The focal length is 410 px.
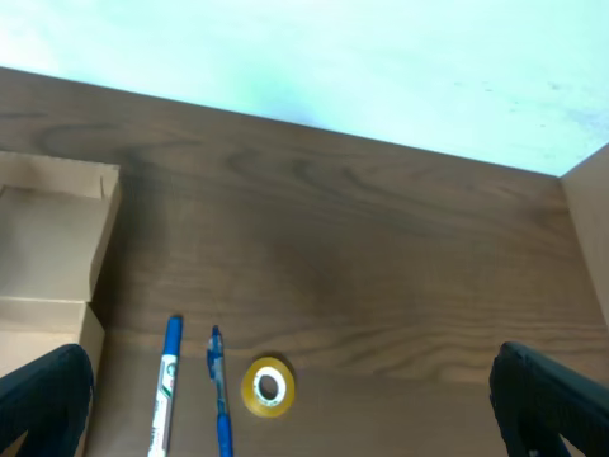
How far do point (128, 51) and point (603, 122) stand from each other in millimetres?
665

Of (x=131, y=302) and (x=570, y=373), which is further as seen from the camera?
(x=131, y=302)

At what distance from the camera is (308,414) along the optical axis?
0.435 m

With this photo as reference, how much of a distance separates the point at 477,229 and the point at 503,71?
0.716 ft

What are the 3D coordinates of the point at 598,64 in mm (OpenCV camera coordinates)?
(363, -203, 518)

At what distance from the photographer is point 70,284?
342 mm

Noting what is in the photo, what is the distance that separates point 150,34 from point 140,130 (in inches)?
4.76

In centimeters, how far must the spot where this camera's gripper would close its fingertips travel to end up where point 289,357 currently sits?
37.9

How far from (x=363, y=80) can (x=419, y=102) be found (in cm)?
9.0

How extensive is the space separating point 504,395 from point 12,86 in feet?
2.126

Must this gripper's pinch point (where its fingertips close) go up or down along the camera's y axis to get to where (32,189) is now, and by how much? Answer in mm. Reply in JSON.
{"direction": "up", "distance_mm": 74}

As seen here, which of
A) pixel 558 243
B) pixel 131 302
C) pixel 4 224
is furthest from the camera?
pixel 558 243

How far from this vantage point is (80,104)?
0.538m

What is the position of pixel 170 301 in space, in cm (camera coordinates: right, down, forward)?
(-14.9, 8.1, 45.2)

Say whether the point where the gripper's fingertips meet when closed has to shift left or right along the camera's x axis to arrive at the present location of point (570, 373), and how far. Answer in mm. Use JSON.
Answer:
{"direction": "right", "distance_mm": 53}

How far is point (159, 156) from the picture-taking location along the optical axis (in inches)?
20.98

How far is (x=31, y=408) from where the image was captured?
0.239 feet

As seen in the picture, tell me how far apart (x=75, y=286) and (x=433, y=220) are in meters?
0.465

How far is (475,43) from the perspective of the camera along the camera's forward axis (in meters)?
0.497

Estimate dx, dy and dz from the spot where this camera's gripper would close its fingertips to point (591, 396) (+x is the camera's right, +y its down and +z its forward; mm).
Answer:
(51, -7, -26)

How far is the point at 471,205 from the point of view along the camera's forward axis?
0.634m

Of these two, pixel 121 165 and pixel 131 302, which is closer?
pixel 131 302

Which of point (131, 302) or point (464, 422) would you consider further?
point (464, 422)

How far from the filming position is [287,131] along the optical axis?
23.98 inches

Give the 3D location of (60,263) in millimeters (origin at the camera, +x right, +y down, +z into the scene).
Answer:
(-216, 31, 353)

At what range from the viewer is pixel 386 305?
1.701 feet

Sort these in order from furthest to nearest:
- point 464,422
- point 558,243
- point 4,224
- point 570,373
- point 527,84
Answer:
point 558,243, point 527,84, point 464,422, point 4,224, point 570,373
